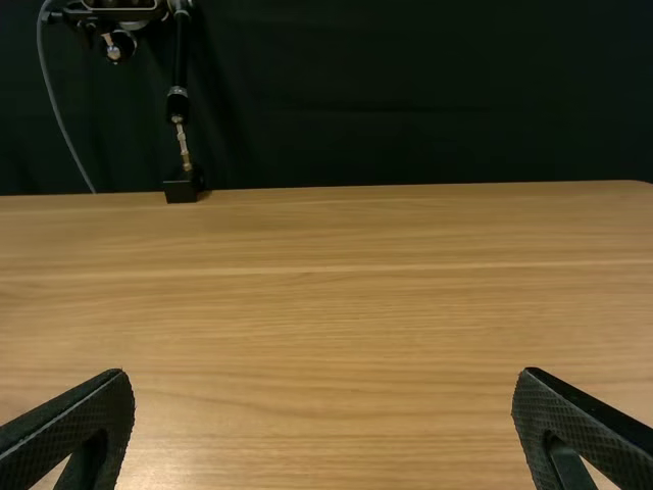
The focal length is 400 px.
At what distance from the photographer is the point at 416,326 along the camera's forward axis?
0.341 m

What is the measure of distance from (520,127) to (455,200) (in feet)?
0.731

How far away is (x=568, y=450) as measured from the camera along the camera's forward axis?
2.97 inches

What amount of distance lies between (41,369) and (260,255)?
0.225 meters

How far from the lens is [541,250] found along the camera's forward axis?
1.433 feet

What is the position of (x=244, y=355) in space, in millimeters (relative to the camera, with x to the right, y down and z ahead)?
(-61, 87, 318)

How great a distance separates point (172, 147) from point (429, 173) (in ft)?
1.500

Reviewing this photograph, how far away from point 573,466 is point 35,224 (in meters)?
0.652

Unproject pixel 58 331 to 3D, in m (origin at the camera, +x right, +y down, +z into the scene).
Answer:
(-0.234, 0.076, 0.352)

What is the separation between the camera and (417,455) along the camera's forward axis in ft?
0.786

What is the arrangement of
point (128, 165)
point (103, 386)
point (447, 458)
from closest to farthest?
point (103, 386) < point (447, 458) < point (128, 165)

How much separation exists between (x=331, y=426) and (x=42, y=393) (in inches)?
8.53

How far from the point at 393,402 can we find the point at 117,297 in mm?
284

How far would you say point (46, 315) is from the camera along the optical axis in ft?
1.214

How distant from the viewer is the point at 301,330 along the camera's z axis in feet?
1.118

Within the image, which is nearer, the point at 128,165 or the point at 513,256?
the point at 513,256

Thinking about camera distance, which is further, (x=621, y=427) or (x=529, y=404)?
(x=529, y=404)

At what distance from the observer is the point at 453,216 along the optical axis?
0.518m

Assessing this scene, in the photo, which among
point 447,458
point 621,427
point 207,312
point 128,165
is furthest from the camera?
point 128,165

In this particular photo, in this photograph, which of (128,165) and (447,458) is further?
(128,165)

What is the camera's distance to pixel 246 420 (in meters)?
0.267

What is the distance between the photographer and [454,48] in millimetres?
612

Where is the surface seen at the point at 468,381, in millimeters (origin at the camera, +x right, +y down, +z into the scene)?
(108, 98, 287)
